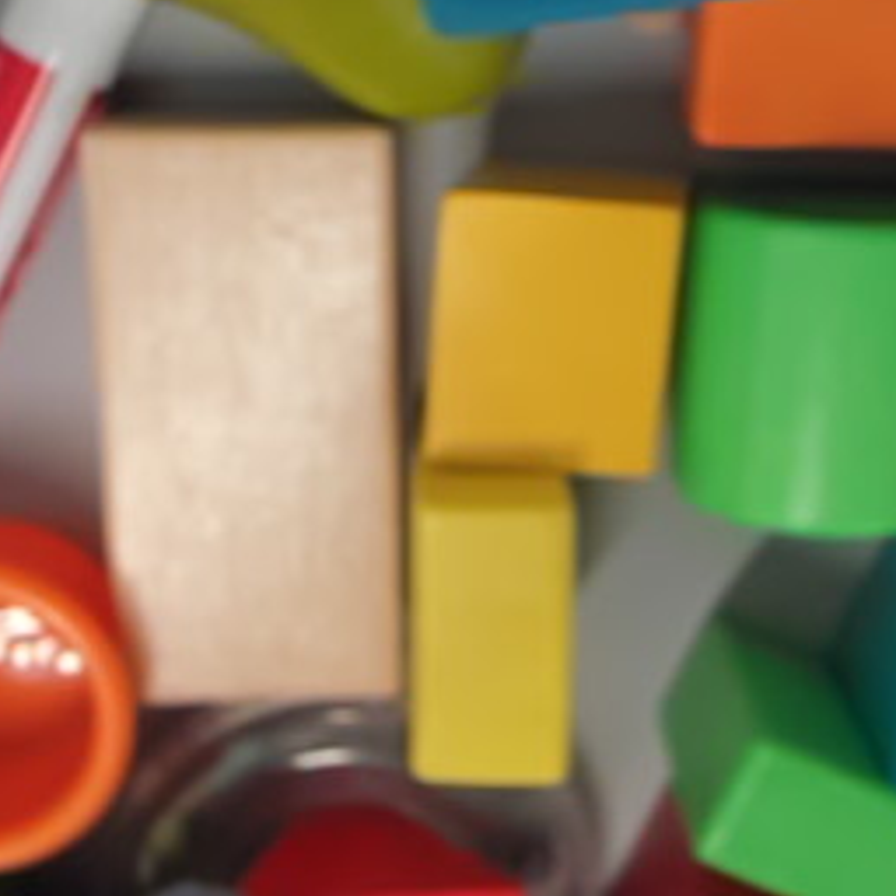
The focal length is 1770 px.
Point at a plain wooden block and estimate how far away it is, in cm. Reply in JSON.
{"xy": [243, 236], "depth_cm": 25.7}
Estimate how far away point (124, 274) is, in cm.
25.8
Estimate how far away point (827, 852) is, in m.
0.262
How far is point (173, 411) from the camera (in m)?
0.264
